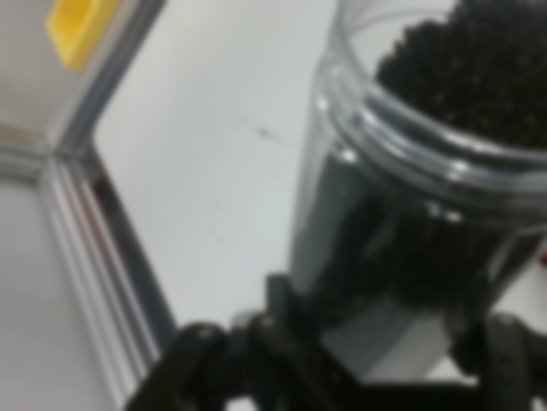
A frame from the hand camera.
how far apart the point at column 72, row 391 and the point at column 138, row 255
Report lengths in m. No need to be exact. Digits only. 0.25
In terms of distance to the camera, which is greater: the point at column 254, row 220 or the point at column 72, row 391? point at column 72, row 391
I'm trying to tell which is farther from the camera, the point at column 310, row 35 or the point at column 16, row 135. point at column 16, row 135
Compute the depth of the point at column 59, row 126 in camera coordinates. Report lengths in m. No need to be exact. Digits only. 0.87
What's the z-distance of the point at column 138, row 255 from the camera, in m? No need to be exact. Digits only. 0.84
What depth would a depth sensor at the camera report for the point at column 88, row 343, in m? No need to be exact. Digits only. 0.69
